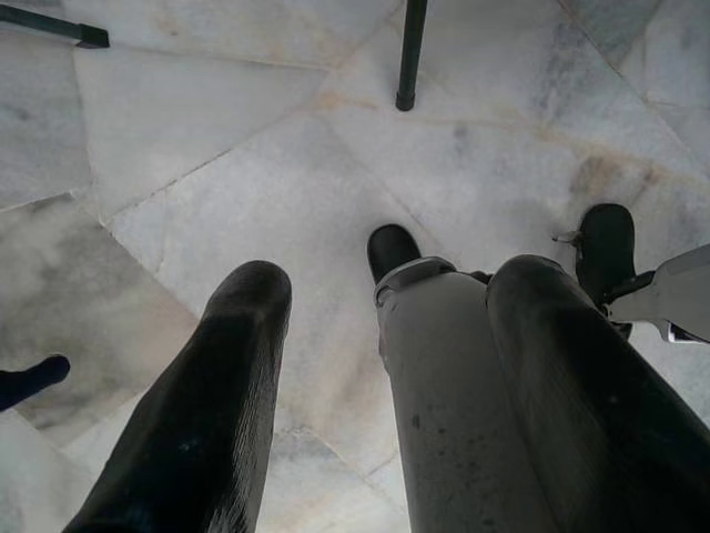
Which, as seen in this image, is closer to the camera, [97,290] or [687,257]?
[687,257]

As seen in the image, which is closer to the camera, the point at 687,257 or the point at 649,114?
the point at 687,257

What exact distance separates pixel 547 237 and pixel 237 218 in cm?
41.4

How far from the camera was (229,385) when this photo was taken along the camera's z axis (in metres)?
0.062

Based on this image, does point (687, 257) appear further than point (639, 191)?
No

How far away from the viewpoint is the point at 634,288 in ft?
1.589

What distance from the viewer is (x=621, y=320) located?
50.6 cm

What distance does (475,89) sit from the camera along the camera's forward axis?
1.866ft

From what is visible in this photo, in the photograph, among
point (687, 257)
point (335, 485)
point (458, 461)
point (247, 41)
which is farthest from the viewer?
point (335, 485)

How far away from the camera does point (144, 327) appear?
620 millimetres

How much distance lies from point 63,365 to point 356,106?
0.521m

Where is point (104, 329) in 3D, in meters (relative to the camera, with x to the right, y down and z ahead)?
(-0.350, 0.082, 0.622)

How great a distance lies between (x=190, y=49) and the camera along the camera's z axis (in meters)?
0.567

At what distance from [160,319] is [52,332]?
159 millimetres

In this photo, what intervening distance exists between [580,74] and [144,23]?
1.839 ft

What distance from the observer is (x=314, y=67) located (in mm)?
567

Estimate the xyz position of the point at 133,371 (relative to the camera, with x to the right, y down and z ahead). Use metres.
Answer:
(-0.313, 0.143, 0.630)

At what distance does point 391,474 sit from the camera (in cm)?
63.8

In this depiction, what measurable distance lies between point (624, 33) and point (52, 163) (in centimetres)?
76.0

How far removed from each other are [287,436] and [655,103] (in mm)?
664

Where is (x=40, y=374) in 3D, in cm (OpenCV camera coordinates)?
(-39.8, 13.2, 56.2)

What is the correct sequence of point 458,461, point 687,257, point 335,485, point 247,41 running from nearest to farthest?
point 458,461 → point 687,257 → point 247,41 → point 335,485

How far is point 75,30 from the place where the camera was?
0.535 metres
